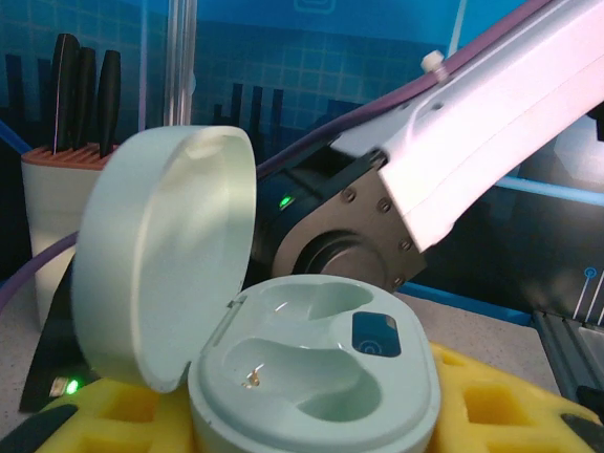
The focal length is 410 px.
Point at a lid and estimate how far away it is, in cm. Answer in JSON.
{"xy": [165, 239], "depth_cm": 7.6}
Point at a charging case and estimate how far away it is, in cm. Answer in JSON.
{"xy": [306, 370], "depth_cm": 7.3}
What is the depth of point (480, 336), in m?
0.587
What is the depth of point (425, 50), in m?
0.664
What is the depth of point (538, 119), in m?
0.189
